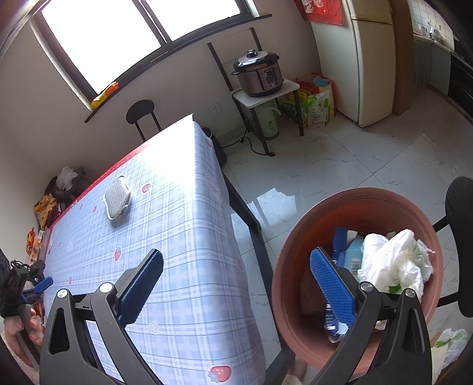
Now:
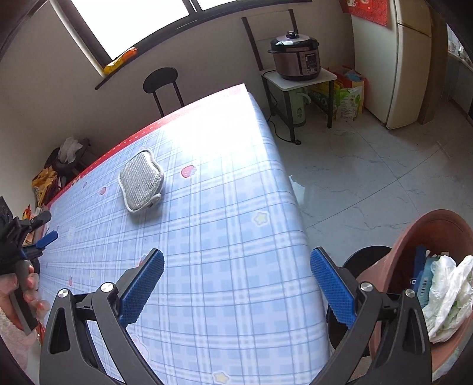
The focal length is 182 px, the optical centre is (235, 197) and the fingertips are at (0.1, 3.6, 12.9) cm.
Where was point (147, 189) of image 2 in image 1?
[120, 202]
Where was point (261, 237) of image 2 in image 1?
[178, 224]
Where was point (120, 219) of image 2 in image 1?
[105, 226]
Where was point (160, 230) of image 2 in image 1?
[127, 229]
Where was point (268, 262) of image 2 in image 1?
[179, 239]
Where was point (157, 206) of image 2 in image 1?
[126, 214]
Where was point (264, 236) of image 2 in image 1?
[179, 224]
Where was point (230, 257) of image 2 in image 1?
[161, 239]
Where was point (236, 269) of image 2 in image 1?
[163, 246]
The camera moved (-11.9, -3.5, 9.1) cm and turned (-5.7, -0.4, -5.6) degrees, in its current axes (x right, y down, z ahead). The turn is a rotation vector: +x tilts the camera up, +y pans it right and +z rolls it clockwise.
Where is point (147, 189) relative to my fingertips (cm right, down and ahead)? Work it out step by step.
Match in image 1: (120, 202)
Lens distortion: too large to triangulate
Depth by eye ≈ 26.7 cm
Right of the camera ≈ -14.0 cm
Down from the camera ≈ -1.2 cm
Offset = (right, down, depth) - fingertips = (-14.0, -1.2, 26.7) - (0.1, 3.6, 12.9) = (-14.1, -4.8, 13.8) cm
Is that point where the fingertips would close? no
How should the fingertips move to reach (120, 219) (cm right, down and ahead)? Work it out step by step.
Match in image 1: (105, 226)
Lens distortion: too large to triangulate
Depth by eye ≈ 28.8 cm
Right of the camera ≈ -21.3 cm
Down from the camera ≈ 4.0 cm
Offset = (right, down, depth) - fingertips = (-21.3, 4.0, 28.8) - (0.1, 3.6, 12.9) = (-21.4, 0.4, 15.9) cm
Is that point where the fingertips would close? no
